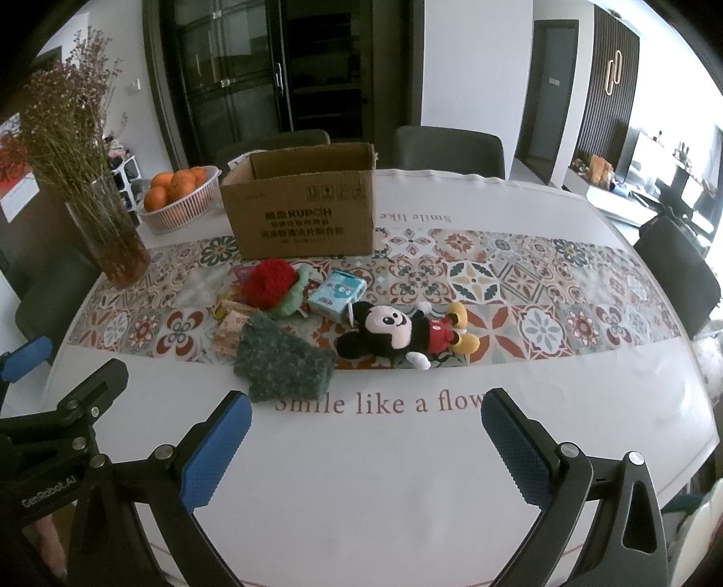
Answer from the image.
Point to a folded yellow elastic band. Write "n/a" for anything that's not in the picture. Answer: n/a
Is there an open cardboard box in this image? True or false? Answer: true
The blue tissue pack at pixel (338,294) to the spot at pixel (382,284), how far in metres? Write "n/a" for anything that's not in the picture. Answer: 0.081 m
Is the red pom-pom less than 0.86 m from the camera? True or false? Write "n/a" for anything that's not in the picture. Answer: true
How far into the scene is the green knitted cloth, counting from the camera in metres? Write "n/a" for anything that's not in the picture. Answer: 0.318 m
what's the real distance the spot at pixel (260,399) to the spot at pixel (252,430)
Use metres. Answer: 0.039 m
